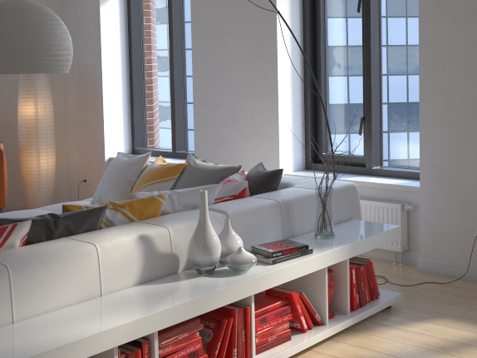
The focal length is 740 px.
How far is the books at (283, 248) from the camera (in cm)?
382.7
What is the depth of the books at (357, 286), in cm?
431.8
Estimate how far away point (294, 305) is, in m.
3.831
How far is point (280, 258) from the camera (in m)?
3.831
